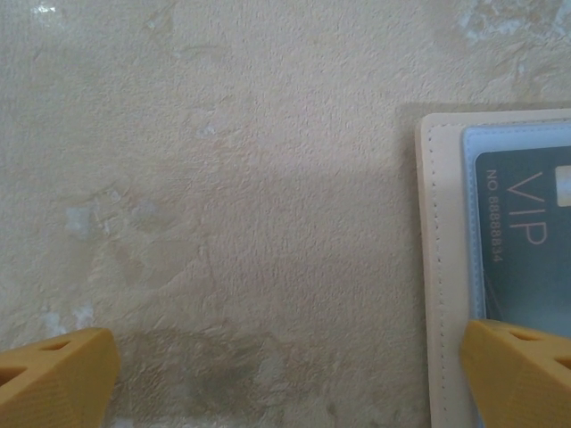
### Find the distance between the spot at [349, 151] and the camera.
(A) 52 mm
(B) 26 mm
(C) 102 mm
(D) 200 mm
C

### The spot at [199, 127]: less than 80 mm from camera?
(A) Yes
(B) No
B

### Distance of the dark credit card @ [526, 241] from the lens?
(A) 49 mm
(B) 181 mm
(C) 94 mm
C

